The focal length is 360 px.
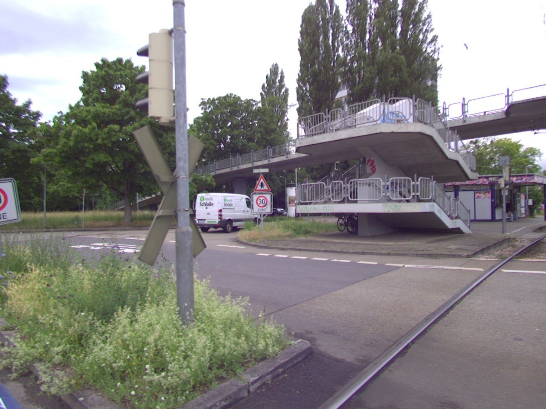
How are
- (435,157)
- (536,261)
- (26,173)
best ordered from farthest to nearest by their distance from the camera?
(26,173) → (435,157) → (536,261)

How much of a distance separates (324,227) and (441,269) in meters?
12.0

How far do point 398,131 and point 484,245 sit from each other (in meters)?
4.73

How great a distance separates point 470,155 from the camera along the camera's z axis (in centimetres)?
1716

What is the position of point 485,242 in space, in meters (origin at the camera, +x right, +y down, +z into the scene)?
(7.62, 1.33, 12.85)

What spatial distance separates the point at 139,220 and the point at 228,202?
686 inches

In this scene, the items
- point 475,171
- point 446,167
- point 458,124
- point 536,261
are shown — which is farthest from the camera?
point 458,124

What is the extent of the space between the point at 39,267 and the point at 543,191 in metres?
37.9

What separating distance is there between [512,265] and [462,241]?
4.82 metres

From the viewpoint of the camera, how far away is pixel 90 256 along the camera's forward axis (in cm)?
1184

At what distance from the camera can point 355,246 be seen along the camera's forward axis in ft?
42.8

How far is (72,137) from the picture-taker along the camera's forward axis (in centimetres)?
2468

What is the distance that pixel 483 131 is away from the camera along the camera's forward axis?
1941 centimetres

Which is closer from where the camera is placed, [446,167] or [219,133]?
[446,167]

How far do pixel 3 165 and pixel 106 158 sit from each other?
377 inches

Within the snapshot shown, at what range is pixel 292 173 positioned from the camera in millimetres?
65606

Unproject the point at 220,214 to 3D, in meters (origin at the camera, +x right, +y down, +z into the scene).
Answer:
(-3.01, 0.54, 20.72)

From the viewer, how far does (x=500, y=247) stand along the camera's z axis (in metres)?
12.8

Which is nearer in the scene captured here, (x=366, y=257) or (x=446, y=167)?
(x=366, y=257)

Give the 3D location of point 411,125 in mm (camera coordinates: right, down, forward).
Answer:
(4998, -2762, 12938)

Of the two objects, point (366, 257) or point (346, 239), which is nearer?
point (366, 257)

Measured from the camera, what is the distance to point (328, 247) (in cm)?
1269

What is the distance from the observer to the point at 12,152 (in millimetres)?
27035
